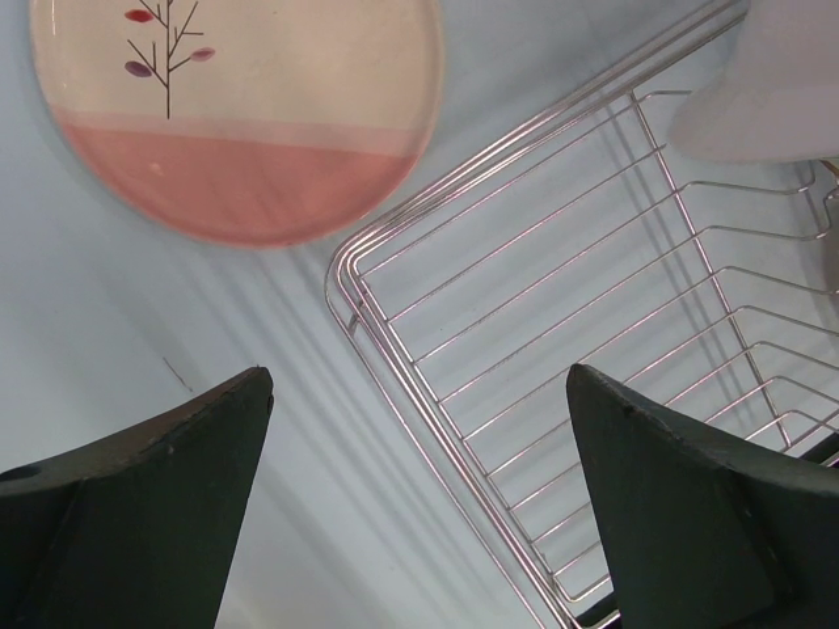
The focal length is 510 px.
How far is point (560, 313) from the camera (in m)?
0.342
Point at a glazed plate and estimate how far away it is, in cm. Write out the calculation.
Location: (254, 123)
Endpoints: (58, 123), (433, 123)
Span in pixels = 433 - 58 = 375 px
Real span ≈ 20.0 cm
Depth = focal length × real span / span in pixels = 510 × 20.0 / 375 = 27.2 cm
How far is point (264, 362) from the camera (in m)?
0.310
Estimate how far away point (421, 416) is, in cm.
33.4
